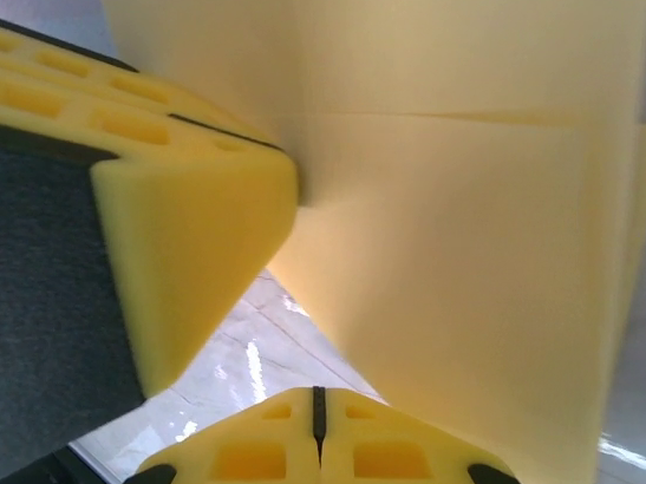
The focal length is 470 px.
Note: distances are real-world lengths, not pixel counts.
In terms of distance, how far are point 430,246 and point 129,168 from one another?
0.047 meters

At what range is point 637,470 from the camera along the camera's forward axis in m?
0.072

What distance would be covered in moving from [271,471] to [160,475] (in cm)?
1.8

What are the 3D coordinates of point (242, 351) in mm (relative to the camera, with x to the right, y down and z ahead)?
(-22, 30, 127)

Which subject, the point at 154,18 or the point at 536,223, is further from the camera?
the point at 154,18

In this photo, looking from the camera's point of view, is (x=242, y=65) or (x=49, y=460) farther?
(x=49, y=460)

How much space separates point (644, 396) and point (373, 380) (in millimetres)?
49

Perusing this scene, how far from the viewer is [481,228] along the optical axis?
68 mm

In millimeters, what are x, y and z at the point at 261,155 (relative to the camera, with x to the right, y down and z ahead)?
(-10, -14, 73)

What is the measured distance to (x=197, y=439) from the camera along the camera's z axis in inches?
2.72

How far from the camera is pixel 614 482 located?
0.075m

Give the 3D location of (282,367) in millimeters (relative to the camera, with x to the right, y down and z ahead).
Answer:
(-10, 32, 119)

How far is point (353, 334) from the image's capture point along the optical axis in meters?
0.096

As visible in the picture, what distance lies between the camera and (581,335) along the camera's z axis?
6.7 centimetres

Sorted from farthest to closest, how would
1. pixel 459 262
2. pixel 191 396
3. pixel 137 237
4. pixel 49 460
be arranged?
pixel 49 460
pixel 191 396
pixel 459 262
pixel 137 237

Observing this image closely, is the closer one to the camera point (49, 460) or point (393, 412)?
point (393, 412)

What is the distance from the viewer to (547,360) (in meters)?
0.072

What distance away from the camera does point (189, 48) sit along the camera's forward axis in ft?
0.283

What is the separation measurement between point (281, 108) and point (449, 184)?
32 millimetres

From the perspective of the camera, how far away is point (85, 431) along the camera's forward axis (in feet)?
0.204

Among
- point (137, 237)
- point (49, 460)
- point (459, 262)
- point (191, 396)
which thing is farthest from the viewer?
point (49, 460)

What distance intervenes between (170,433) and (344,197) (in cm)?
16.1

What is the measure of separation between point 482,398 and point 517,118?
0.165 ft
